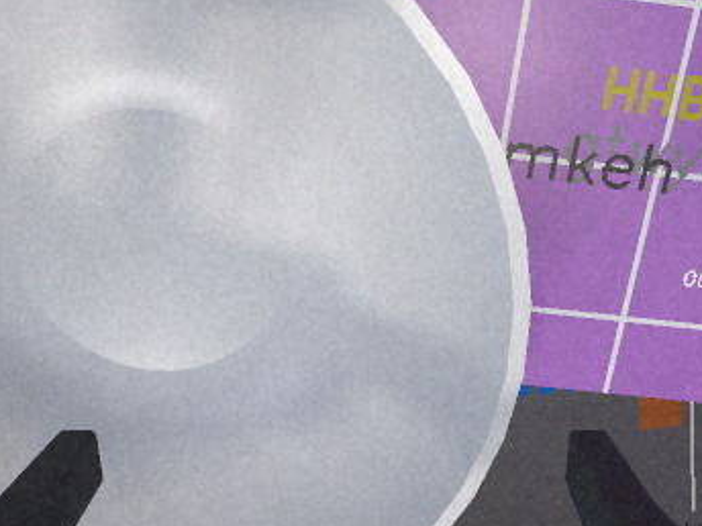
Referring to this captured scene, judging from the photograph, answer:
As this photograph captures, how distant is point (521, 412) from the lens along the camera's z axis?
7.97 inches

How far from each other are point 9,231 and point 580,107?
0.424 ft

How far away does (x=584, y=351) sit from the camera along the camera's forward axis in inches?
7.70

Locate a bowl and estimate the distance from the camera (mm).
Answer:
(107, 235), 185 mm

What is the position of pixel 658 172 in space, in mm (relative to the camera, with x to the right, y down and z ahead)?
(69, -20, 181)

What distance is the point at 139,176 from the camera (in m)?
0.181

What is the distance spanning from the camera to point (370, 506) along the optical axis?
0.170m

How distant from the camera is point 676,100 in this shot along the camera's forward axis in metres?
0.176

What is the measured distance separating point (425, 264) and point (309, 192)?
0.032 meters

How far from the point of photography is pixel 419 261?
16.8 centimetres

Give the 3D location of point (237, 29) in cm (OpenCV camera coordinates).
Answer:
(-2.2, -4.5, 16.2)

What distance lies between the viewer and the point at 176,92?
0.175m

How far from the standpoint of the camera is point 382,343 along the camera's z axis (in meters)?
0.179

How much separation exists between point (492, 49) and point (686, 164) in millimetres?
51
